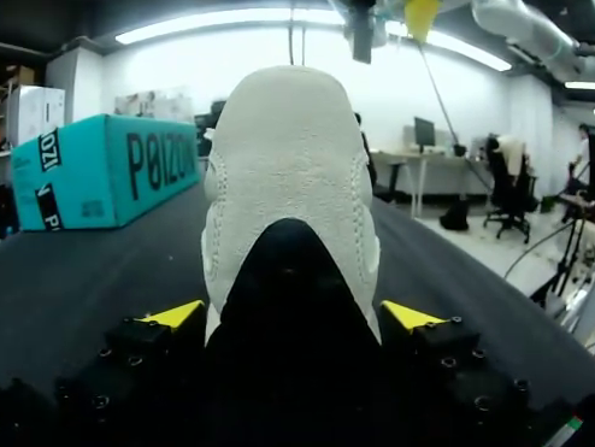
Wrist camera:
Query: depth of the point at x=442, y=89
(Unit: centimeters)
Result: 298.1
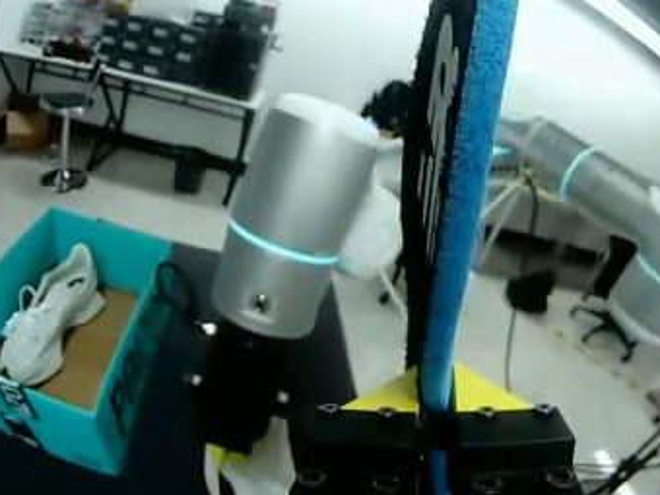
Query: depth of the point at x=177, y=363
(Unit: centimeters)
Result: 69.3
